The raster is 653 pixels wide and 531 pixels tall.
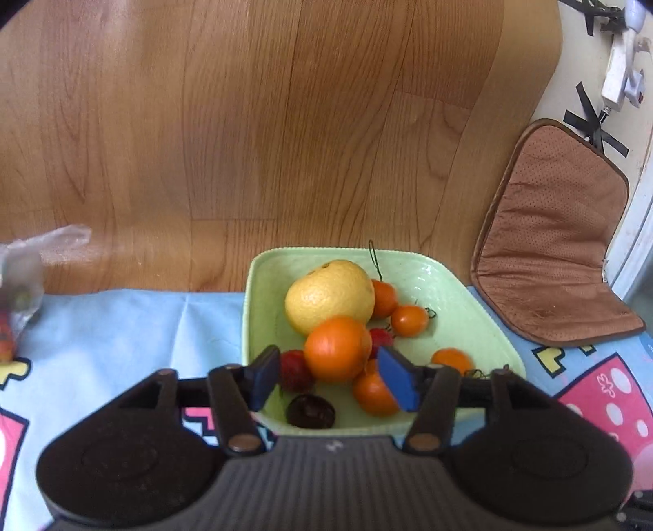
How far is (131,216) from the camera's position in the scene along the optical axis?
0.259 metres

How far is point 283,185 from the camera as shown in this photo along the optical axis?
0.915 feet

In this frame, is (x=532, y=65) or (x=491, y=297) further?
(x=491, y=297)

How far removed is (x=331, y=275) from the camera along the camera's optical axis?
208 millimetres

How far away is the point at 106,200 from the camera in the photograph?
0.241 metres

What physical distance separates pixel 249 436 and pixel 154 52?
28.1cm

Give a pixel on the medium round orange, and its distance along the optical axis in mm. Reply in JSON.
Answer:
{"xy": [336, 347], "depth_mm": 158}

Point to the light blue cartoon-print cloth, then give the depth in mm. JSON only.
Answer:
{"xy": [122, 326], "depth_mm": 210}

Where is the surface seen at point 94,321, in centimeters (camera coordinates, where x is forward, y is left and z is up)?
(20.6, 21.3, -3.5)

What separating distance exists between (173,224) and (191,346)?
0.137 metres

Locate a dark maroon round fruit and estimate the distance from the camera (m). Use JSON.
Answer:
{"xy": [309, 411], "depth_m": 0.156}

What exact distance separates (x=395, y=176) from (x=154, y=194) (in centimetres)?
24.2

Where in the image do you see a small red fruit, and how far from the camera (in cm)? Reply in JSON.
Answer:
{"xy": [294, 369], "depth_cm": 17.1}

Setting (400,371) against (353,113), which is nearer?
(400,371)

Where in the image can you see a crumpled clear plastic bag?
(24, 269)

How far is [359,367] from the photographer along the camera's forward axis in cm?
16.3

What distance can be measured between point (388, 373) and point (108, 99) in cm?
30.9

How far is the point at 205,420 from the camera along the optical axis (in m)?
0.164

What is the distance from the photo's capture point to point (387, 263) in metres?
0.281

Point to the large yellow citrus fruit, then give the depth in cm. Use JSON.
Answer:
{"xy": [328, 295], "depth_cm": 20.2}

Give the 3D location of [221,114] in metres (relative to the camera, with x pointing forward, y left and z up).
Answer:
(0.218, 0.096, 0.141)

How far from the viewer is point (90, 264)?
0.247 meters

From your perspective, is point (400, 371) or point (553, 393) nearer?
point (400, 371)
